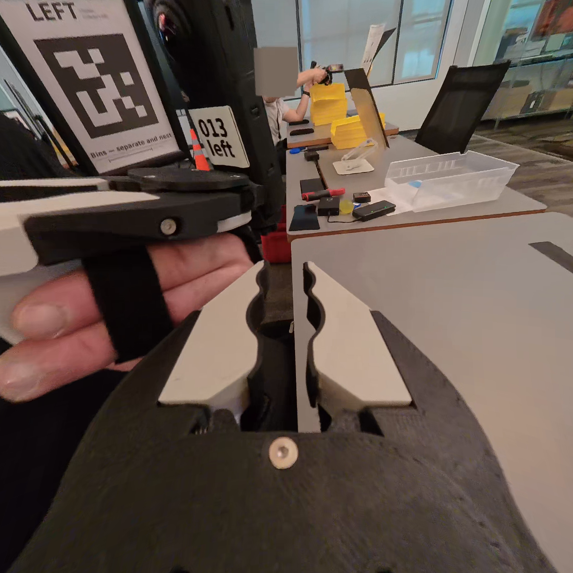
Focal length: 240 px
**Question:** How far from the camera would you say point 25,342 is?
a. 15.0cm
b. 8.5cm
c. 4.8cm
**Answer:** b.

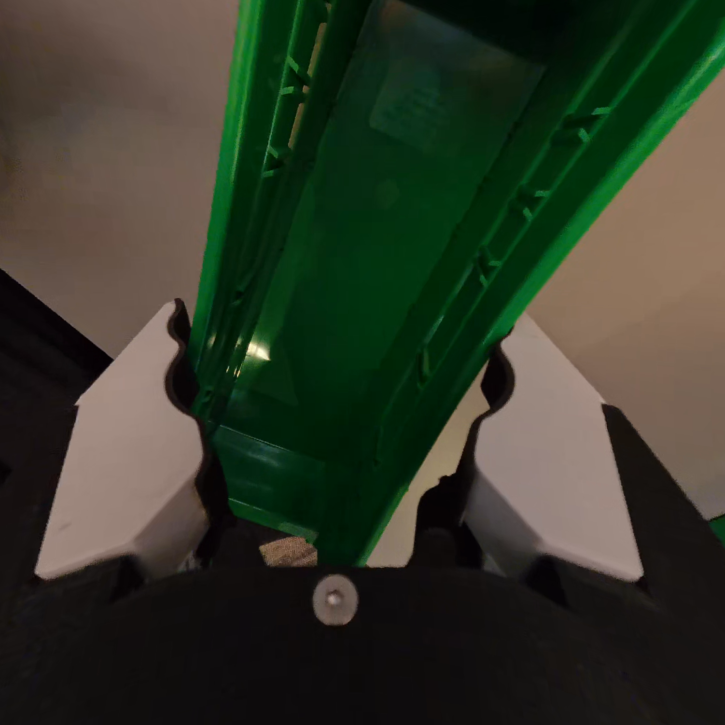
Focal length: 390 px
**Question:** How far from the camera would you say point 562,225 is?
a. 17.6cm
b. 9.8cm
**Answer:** b.

